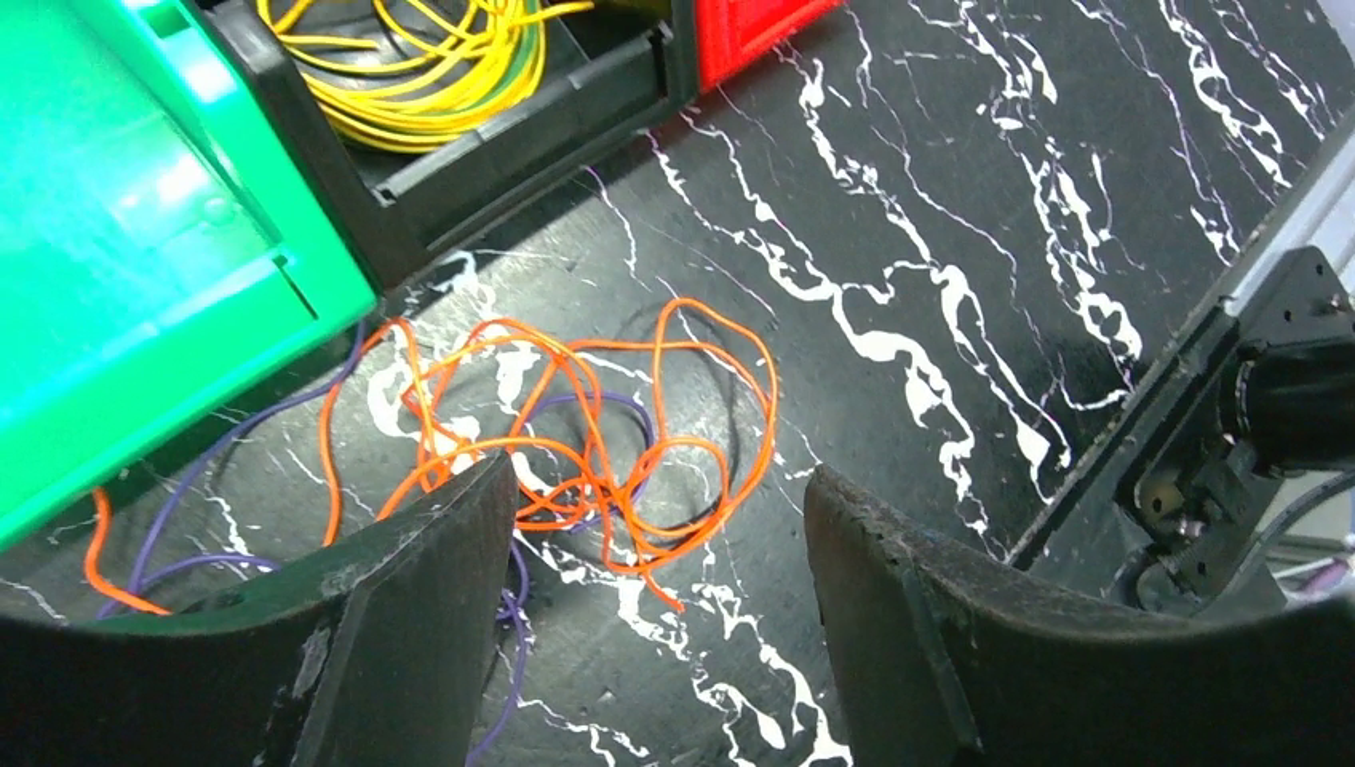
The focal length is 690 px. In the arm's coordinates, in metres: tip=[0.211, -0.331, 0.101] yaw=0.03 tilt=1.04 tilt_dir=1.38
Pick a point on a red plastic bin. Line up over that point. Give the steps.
Red plastic bin: at (759, 31)
Where the gripper would land: (569, 473)
Error right in the picture ≈ 0.052 m
Error up in the picture ≈ 0.143 m
Picture right, in the arm's axes = (cos(yaw), sin(yaw)) = (cos(0.03), sin(0.03)) = (1.000, 0.030)
Picture up, in the arm's axes = (-sin(yaw), cos(yaw)) = (-0.030, 1.000)
Move = error right · picture right + error up · picture up = 0.052 · (1.000, 0.030) + 0.143 · (-0.030, 1.000) = (0.048, 0.145) m
Target = tip + move = (0.211, -0.331) + (0.048, 0.145) = (0.259, -0.186) m
Distance to move = √(0.048² + 0.145²) = 0.153 m
Lined up already (within 0.02 m)? 0.153 ≥ 0.02, so no
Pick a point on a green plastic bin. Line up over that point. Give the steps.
Green plastic bin: at (181, 278)
Where the gripper would land: (569, 473)
Error right in the picture ≈ -0.101 m
Error up in the picture ≈ 0.044 m
Picture right, in the arm's axes = (cos(yaw), sin(yaw)) = (cos(0.03), sin(0.03)) = (1.000, 0.030)
Picture up, in the arm's axes = (-sin(yaw), cos(yaw)) = (-0.030, 1.000)
Move = error right · picture right + error up · picture up = -0.101 · (1.000, 0.030) + 0.044 · (-0.030, 1.000) = (-0.102, 0.041) m
Target = tip + move = (0.211, -0.331) + (-0.102, 0.041) = (0.109, -0.290) m
Distance to move = √((-0.102)² + 0.041²) = 0.110 m
Lined up already (within 0.02 m)? 0.110 ≥ 0.02, so no
